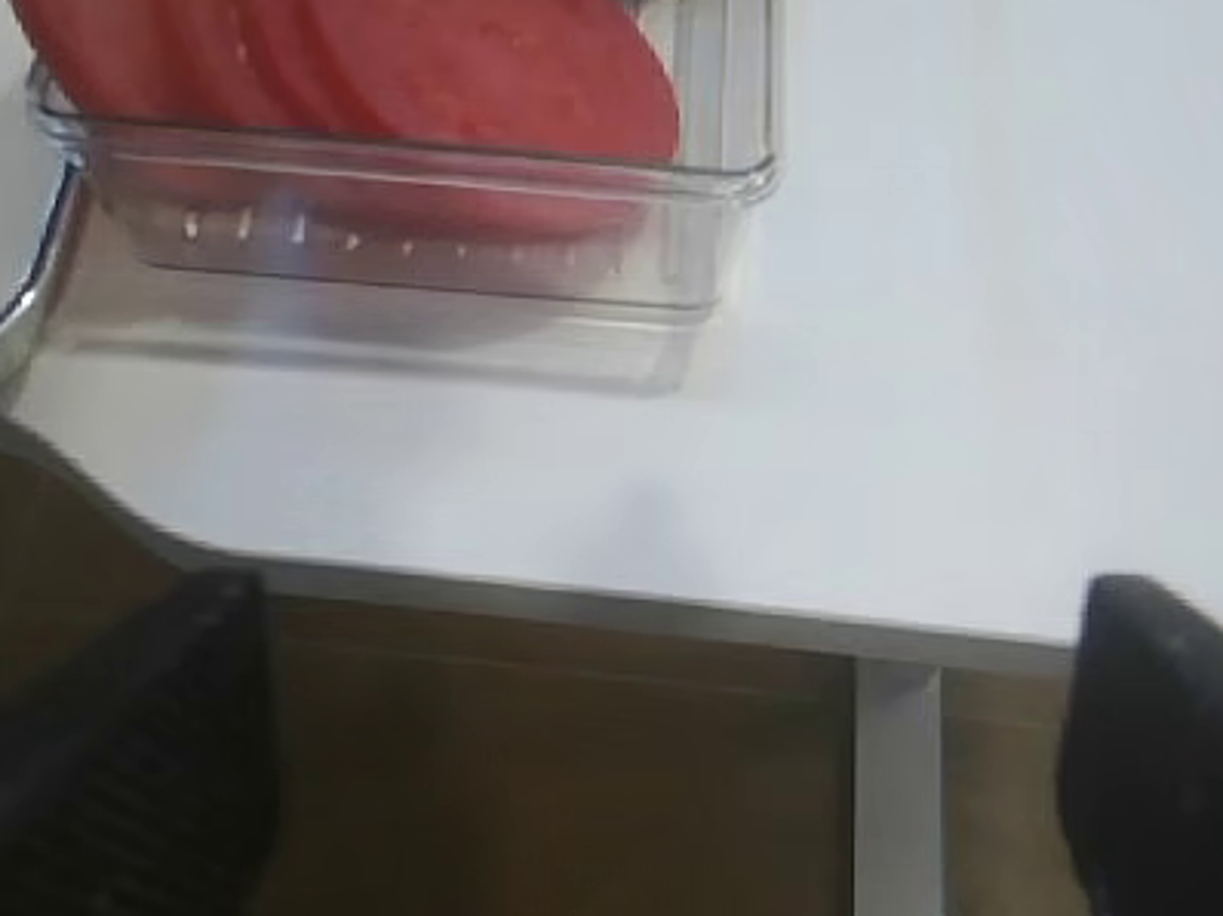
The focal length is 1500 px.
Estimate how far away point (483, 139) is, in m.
0.283
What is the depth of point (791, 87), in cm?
34.6
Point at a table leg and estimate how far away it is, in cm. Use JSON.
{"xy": [895, 886], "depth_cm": 109.3}
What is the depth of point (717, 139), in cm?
33.3
